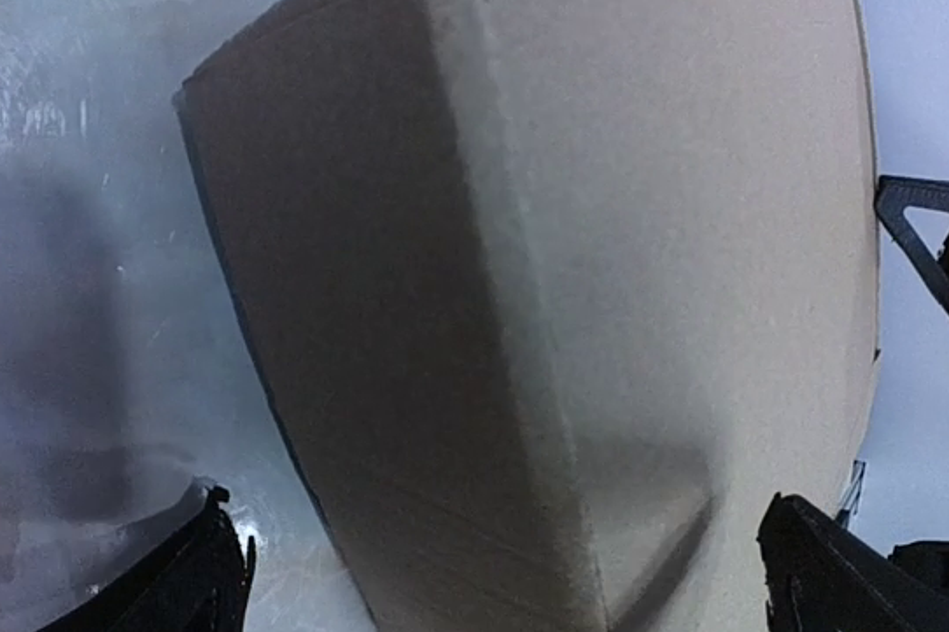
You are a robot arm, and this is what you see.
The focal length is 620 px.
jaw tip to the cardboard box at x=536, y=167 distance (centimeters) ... 7
